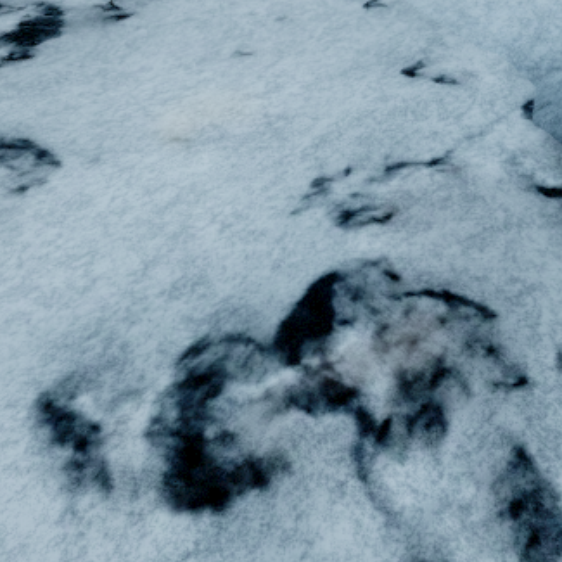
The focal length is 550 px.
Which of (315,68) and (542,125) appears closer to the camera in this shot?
(542,125)

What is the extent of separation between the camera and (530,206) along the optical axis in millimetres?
2275

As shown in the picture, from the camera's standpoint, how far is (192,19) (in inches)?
172

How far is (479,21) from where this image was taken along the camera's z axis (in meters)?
3.51

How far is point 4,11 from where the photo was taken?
14.6 ft

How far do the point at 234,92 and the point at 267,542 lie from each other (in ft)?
8.85

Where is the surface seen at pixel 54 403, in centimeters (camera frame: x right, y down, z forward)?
(-76, 40, 191)

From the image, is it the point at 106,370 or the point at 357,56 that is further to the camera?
the point at 357,56

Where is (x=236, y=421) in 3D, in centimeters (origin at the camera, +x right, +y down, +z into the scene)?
(-14, 42, 174)

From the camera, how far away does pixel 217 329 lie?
2.01m

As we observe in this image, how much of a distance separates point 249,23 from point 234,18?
0.19 m

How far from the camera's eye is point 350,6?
13.7ft

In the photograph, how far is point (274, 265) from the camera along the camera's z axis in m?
2.20

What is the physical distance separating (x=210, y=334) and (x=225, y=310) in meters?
0.12

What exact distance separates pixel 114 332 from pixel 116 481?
57 centimetres

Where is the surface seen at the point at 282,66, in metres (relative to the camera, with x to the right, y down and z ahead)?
(0.01, -1.47, 3.62)

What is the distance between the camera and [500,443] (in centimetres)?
164

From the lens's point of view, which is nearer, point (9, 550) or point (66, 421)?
point (9, 550)

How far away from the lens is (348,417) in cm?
171

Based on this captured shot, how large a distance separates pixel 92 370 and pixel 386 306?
105 cm

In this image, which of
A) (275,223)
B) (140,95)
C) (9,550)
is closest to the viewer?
(9,550)

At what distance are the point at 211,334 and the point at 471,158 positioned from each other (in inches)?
58.0

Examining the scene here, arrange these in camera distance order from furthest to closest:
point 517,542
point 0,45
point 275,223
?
1. point 0,45
2. point 275,223
3. point 517,542
